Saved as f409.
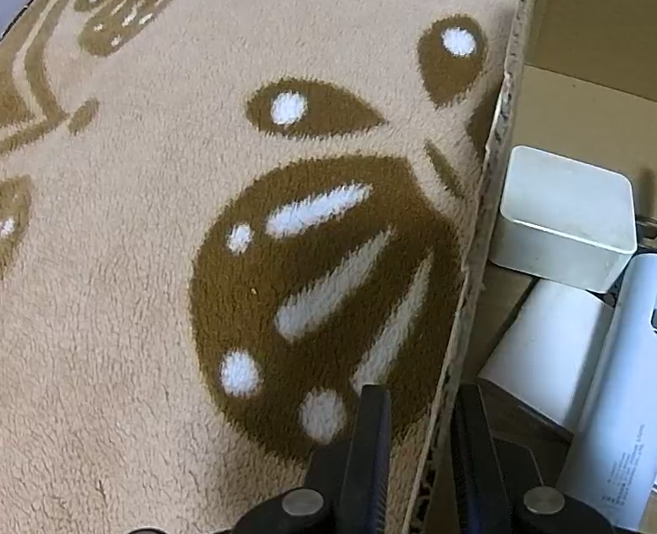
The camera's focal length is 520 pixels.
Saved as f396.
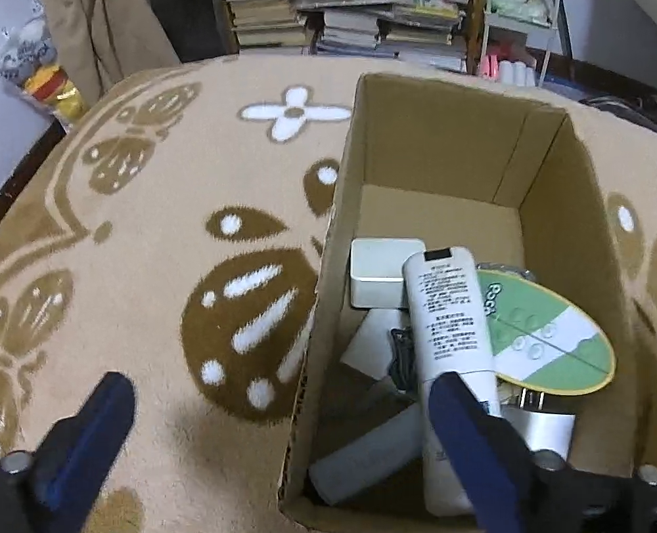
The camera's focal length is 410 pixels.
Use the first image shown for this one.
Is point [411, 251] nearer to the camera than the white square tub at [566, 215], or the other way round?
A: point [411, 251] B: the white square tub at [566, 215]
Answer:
B
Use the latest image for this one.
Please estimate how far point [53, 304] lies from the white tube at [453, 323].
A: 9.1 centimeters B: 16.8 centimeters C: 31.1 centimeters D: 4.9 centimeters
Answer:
C
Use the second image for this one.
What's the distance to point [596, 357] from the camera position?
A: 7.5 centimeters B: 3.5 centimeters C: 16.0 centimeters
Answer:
C
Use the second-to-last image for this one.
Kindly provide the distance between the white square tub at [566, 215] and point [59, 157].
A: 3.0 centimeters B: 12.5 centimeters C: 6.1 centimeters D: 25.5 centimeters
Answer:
D
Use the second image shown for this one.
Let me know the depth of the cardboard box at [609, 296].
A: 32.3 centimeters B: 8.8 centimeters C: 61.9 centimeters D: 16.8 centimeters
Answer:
D
